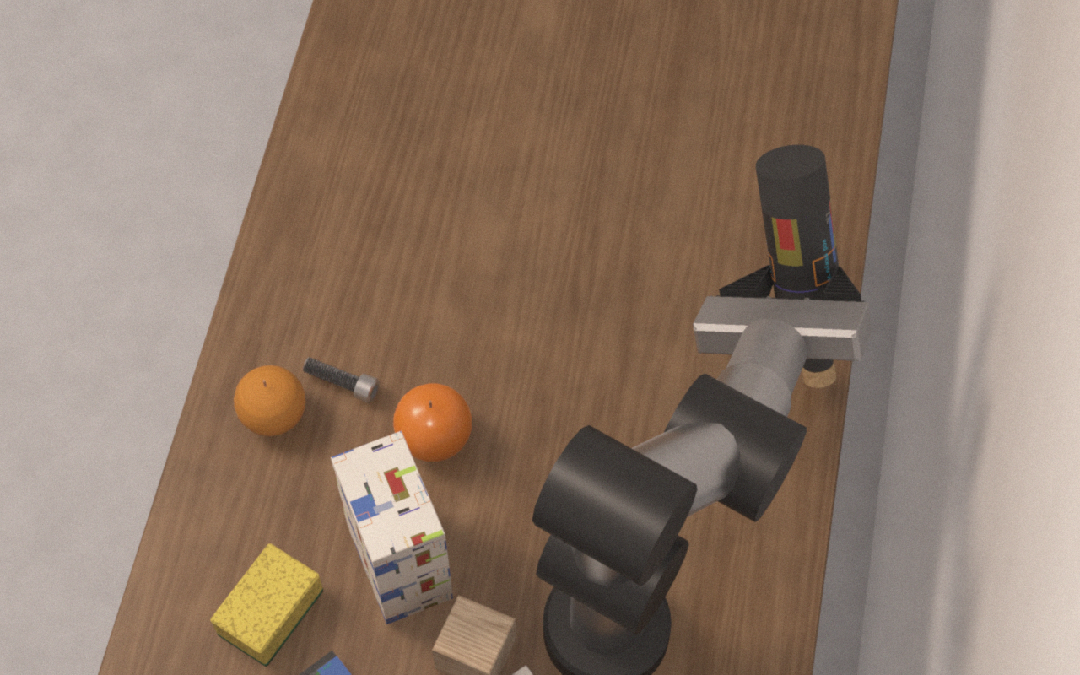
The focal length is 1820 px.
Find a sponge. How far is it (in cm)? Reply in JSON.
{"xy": [267, 604], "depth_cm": 157.6}
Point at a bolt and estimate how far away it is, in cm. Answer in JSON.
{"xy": [344, 380], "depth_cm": 170.3}
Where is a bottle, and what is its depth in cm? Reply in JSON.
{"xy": [799, 232], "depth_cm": 157.3}
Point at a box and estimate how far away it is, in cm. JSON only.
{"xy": [394, 526], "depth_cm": 148.8}
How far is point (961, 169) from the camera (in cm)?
209.7
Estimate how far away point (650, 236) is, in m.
1.798
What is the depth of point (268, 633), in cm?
156.3
